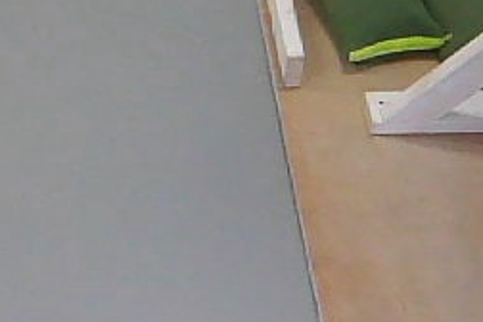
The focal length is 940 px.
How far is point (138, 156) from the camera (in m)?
1.71
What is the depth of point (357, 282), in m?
1.50
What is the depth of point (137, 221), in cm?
160.8
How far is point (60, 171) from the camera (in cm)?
168.6
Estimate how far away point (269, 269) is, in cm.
154.2
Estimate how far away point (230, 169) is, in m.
1.68
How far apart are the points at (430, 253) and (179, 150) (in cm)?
46.5
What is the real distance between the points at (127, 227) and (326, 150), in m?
0.39
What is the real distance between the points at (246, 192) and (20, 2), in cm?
66.5
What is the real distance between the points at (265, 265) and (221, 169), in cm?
21.5
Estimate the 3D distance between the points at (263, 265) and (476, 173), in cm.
44.1
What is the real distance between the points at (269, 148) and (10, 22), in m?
0.62
